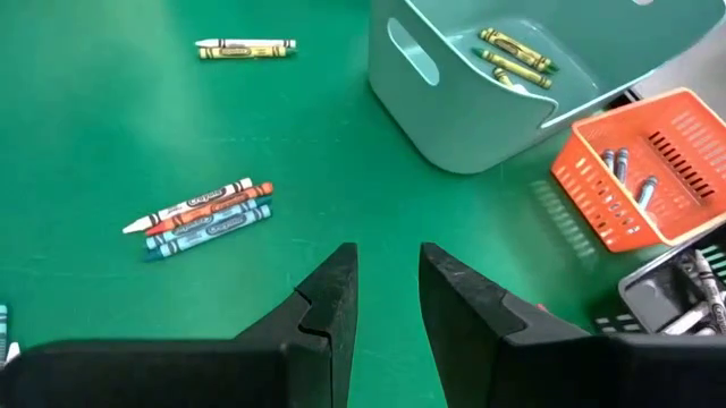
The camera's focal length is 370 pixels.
Relative to where the jaws point in the wrist view, the teal bin at pixel 472,120 is 0.019 meters up.
The end effector points straight at the yellow-green crayon at pixel 525,54 after shifting 0.168 meters right and 0.064 meters up.
Lining my fingers up with the orange-red crayon at pixel 261,190 takes a sideways move of 0.087 meters left.
In the photo, the orange bin at pixel 669,130 is found to the right of the gripper.
The axial distance from the jaws to the orange bin at pixel 669,130 is 0.261 meters.
